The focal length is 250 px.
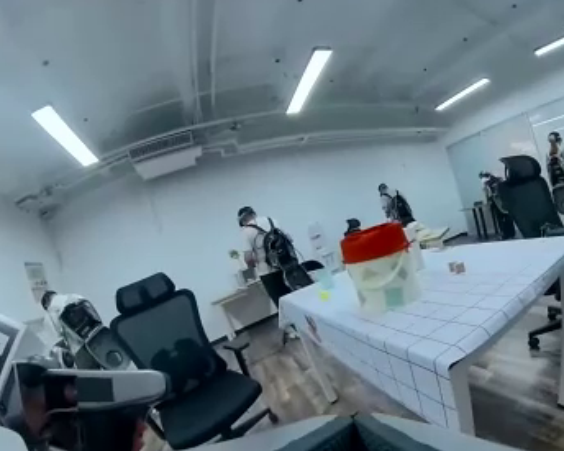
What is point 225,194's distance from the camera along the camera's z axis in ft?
14.415

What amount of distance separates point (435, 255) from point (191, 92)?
368.2cm

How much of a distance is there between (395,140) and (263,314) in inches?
186.95

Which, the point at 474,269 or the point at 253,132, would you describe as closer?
the point at 474,269

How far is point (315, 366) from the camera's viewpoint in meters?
1.306

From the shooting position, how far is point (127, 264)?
387.0 centimetres

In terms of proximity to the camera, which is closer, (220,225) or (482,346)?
(482,346)

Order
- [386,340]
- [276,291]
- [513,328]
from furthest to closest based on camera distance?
[276,291] > [513,328] > [386,340]

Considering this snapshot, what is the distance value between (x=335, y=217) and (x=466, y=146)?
3711 millimetres

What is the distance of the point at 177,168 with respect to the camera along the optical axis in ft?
13.565

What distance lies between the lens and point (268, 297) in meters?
4.107

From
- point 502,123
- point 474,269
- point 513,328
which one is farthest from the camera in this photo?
point 502,123

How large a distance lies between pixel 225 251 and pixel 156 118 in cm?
229.1

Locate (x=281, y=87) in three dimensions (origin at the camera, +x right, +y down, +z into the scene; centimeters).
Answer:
(-10.1, -230.0, 417.1)

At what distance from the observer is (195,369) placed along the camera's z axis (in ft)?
4.361

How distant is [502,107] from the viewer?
12.407 ft

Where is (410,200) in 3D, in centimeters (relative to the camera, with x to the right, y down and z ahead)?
(278.5, -65.5, 508.1)

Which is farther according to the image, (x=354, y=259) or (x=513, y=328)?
(x=513, y=328)

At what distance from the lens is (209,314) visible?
389.8 centimetres

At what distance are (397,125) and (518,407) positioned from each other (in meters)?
5.643

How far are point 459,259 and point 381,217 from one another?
4307mm

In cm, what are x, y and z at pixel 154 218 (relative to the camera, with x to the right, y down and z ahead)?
(-205.1, -16.3, 410.4)

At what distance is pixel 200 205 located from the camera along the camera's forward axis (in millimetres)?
4283
